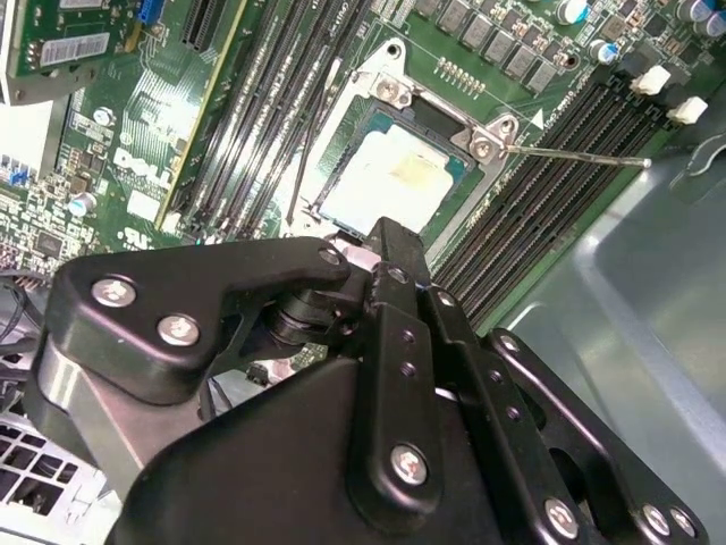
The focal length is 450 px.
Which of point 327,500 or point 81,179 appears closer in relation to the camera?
point 327,500

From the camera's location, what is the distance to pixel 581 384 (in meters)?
0.18

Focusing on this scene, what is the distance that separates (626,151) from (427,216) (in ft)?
0.29

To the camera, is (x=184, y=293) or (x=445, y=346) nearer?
(x=184, y=293)

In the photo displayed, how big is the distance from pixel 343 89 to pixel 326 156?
0.03 m

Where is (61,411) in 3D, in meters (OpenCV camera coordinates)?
(-0.051, 0.024, 0.075)

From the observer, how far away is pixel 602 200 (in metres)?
0.20

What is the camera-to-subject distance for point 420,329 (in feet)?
0.33

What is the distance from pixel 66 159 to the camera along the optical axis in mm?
201

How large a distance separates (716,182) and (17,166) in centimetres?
29.1

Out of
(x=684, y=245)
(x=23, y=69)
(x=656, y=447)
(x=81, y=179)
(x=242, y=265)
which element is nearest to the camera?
(x=242, y=265)

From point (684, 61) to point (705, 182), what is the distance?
0.05 meters

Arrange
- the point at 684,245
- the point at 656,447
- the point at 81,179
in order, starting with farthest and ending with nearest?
1. the point at 81,179
2. the point at 684,245
3. the point at 656,447

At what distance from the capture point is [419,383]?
0.273 feet

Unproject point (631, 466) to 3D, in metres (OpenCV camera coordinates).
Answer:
(0.058, 0.042, 0.095)

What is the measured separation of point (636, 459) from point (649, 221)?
0.12 m

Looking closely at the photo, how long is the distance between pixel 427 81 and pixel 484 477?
0.498 ft

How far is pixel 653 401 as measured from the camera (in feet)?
0.48

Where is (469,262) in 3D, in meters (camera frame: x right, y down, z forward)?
(0.053, -0.003, 0.222)

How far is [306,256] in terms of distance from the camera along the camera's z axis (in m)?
0.11

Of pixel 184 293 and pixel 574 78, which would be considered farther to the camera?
pixel 574 78

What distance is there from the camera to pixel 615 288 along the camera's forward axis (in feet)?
0.61

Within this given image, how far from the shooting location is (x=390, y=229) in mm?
160
